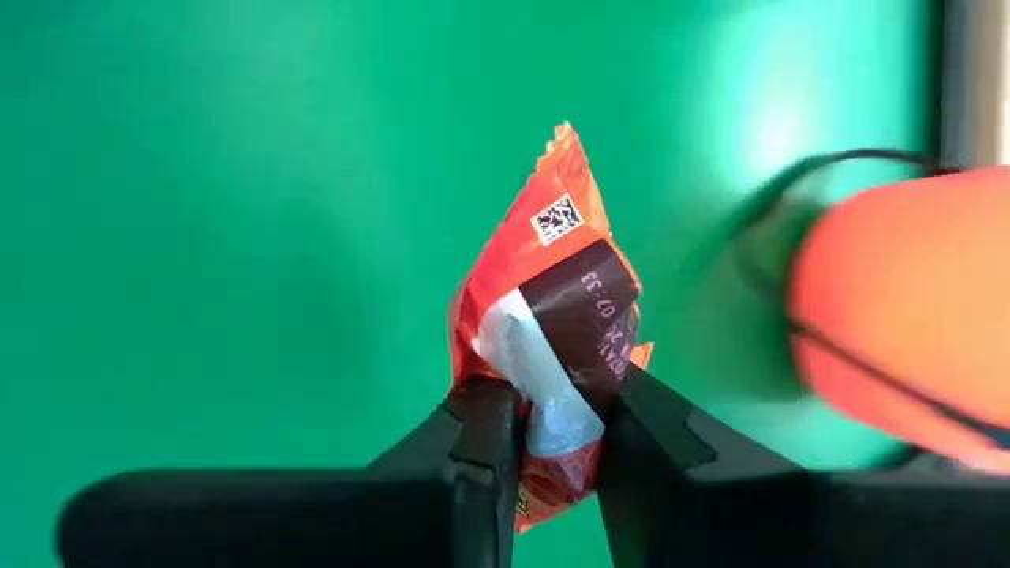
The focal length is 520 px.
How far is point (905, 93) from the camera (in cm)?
38.2
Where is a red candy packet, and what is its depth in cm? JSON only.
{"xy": [545, 308], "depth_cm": 7.7}
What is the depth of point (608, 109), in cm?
22.8
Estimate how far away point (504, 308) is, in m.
0.077
